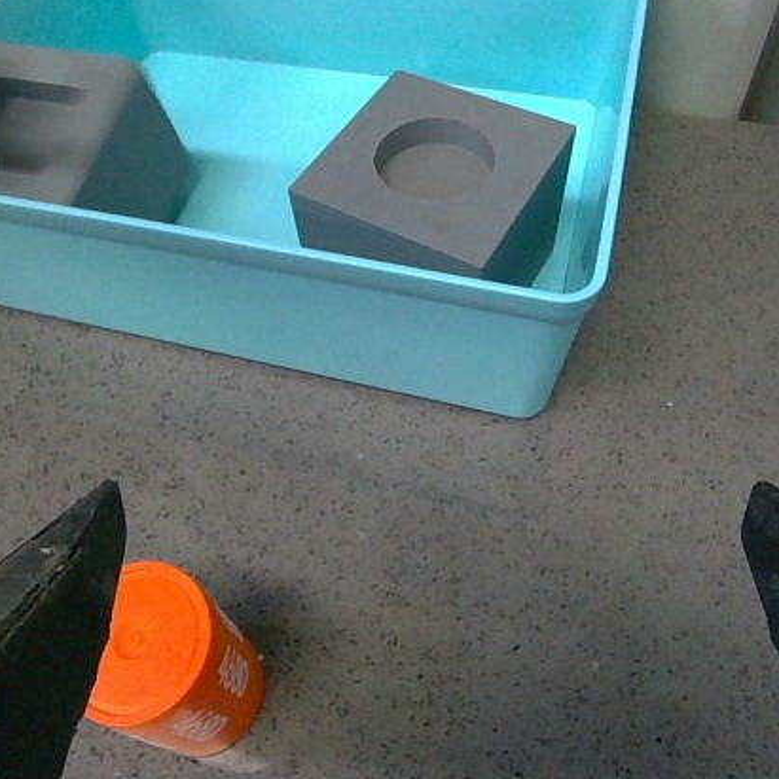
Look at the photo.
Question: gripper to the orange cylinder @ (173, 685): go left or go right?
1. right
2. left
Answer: 2.

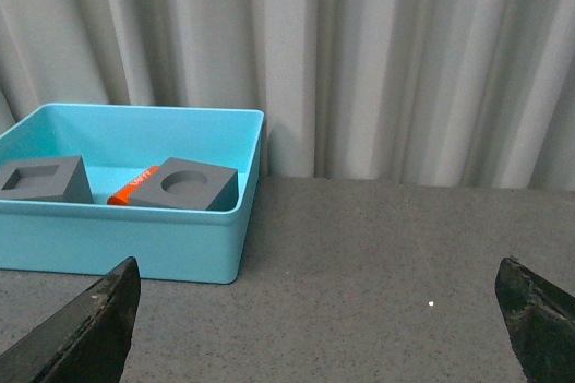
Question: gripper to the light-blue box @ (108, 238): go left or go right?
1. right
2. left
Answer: 2.

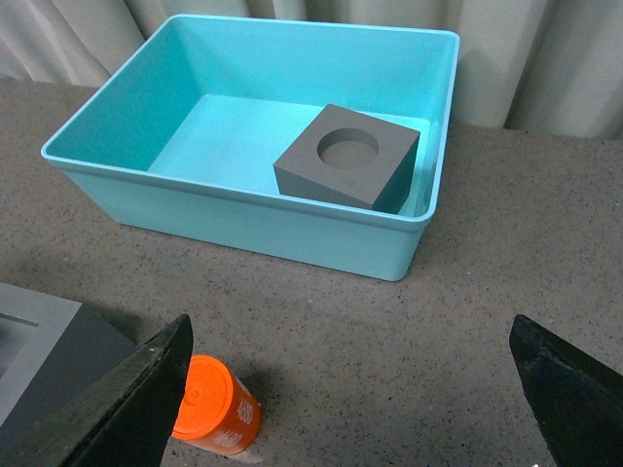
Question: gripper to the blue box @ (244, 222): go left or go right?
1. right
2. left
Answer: 2.

